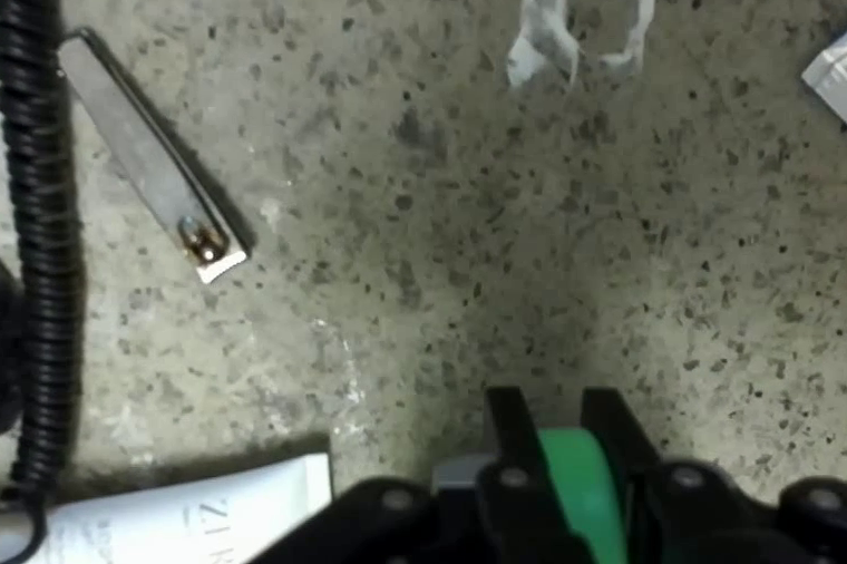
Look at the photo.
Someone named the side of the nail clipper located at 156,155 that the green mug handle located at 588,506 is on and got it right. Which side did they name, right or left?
right
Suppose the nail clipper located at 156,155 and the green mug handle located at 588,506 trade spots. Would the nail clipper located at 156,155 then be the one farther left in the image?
no
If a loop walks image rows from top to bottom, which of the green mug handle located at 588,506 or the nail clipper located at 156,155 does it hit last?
the green mug handle
